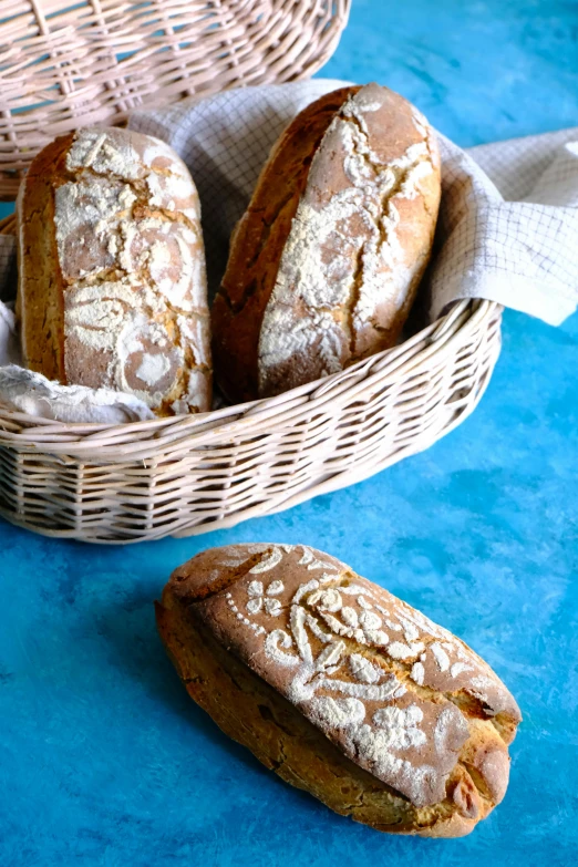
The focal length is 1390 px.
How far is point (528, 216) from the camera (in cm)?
97.9
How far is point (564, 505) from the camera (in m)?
1.01
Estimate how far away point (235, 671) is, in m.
0.82
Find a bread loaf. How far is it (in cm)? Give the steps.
Location: (342, 687)
Edges: (173, 574), (502, 793)
Apparent span = sqrt((502 - 173)**2 + (793 - 574)**2) = 395 px
Real span ~ 23.0 cm
Depth = focal length * real span / apparent span = 1390 * 23.0 / 395 = 80.9 cm
